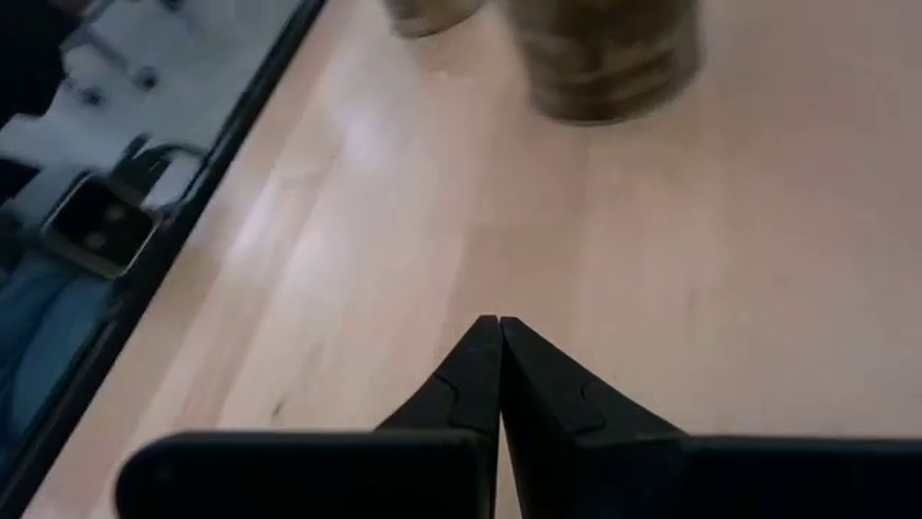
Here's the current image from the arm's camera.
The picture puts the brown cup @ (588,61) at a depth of 175 mm.
